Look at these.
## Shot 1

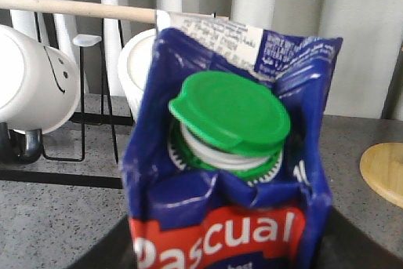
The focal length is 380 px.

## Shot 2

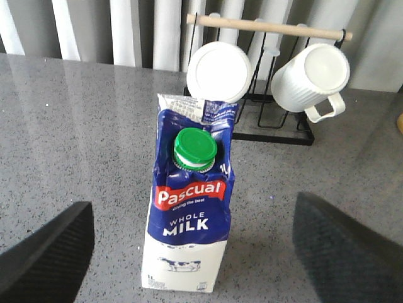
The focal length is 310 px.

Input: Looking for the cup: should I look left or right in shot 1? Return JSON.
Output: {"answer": "left"}
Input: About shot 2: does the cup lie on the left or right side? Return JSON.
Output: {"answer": "right"}
